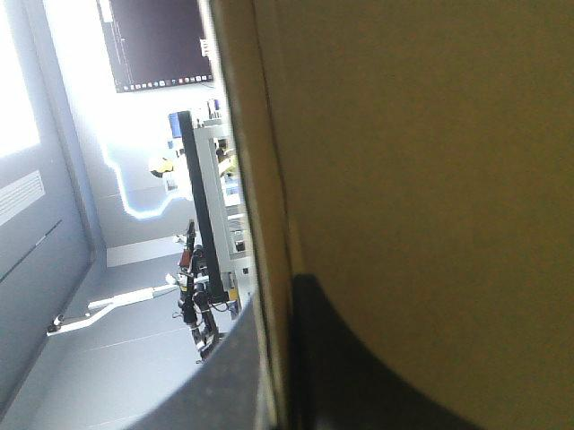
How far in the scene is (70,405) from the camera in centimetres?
342.7

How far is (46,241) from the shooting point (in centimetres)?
414.6

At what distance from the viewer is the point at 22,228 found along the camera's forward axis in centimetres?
383.9

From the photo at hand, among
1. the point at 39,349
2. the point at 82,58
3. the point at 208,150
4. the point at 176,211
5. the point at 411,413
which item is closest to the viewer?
the point at 411,413

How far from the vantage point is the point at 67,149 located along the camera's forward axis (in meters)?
4.564

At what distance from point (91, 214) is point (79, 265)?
1.810 feet

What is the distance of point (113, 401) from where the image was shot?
11.241 ft

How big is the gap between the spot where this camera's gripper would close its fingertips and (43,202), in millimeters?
4630

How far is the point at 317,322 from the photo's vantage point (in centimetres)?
9.0

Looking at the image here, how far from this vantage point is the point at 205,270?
214.0 centimetres

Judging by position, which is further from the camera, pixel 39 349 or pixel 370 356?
pixel 39 349

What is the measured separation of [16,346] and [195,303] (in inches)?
94.65

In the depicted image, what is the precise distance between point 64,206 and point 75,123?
2.810 ft

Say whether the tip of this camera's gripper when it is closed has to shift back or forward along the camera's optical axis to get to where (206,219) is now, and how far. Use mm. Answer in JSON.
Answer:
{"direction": "forward", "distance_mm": 1797}

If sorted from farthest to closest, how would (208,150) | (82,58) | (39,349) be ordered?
(82,58) > (39,349) > (208,150)

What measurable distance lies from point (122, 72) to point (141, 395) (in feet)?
9.811

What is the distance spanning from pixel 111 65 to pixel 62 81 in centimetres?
51.2

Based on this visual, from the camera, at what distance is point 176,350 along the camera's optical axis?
3833 mm

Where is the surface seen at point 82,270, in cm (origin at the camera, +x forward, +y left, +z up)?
(473.4, 213.3, -82.8)

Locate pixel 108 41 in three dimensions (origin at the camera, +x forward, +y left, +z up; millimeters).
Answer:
(4350, 1697, 1476)

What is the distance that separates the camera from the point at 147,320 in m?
4.209

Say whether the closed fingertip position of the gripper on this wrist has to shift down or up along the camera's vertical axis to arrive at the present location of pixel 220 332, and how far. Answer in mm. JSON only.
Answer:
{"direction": "down", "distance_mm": 694}

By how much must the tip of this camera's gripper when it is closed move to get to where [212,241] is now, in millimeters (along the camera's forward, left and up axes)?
(1828, 316, -182)

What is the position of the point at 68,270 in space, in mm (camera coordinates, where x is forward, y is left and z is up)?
(4490, 2157, -785)

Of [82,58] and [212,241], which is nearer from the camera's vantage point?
[212,241]

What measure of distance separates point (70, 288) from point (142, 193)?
3.882 ft

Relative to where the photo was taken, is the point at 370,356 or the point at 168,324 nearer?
the point at 370,356
